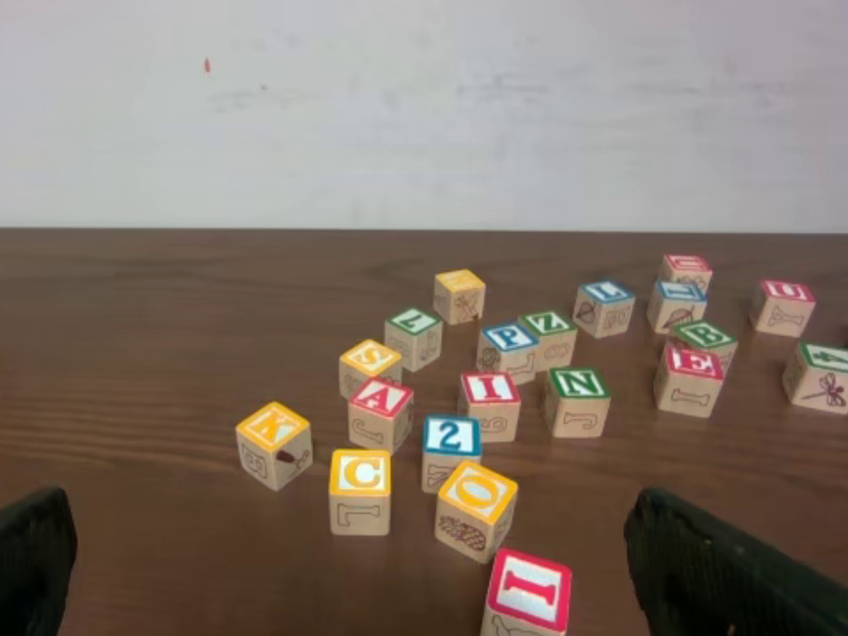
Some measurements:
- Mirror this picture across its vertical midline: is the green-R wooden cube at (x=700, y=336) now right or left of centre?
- left
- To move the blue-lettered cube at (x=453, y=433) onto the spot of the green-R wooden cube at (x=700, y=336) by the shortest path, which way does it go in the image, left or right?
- right
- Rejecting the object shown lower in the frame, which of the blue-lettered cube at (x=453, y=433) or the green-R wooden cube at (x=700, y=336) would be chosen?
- the green-R wooden cube
